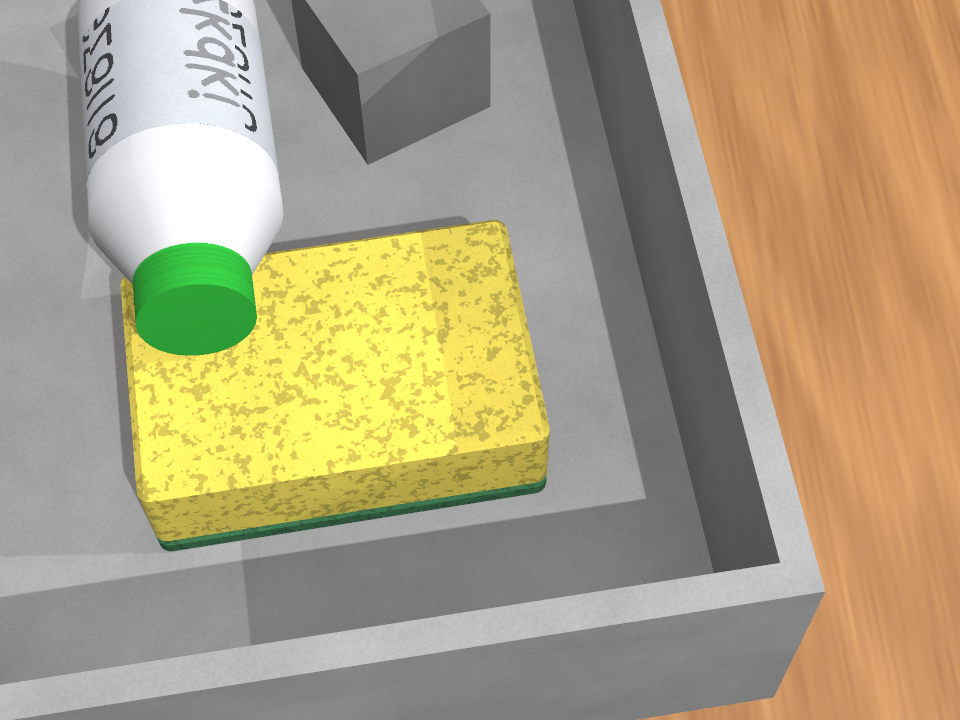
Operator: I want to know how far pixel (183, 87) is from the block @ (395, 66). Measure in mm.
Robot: ~70 mm
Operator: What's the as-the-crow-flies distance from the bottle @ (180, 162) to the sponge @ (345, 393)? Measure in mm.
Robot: ~71 mm
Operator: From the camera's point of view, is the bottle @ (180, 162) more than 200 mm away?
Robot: yes
